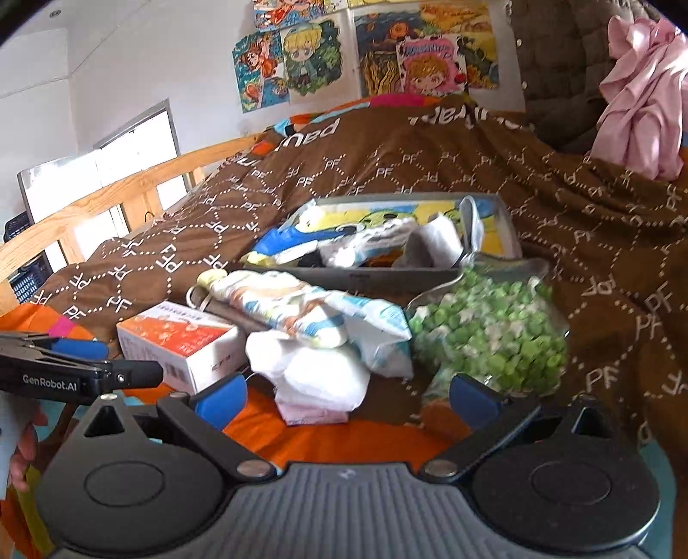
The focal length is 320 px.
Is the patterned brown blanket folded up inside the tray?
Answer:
No, it's spread out.
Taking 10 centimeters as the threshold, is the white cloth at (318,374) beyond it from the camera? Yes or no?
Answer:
yes
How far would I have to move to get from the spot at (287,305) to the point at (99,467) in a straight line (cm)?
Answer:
22.7
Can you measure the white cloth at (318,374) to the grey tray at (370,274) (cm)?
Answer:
15.8
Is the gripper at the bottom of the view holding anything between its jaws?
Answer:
No, its jaws are open and don't appear to be holding anything.
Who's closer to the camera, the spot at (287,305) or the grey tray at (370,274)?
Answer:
spot at (287,305)
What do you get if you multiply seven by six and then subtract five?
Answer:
Seven times six minus five is 37.
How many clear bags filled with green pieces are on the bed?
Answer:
There is one clear bag filled with green pieces.
